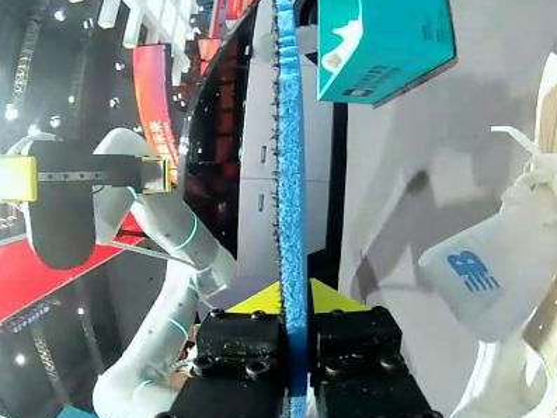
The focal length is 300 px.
Which is further off, the tongue seen at (474, 274) or the spot at (86, 14)?
spot at (86, 14)
Judge whether the spot at (229, 208) lies more than 1 meter away from the camera.
Yes
Work out how far the spot at (183, 181) is from the camera's viewpoint. Measure in metres.
2.63
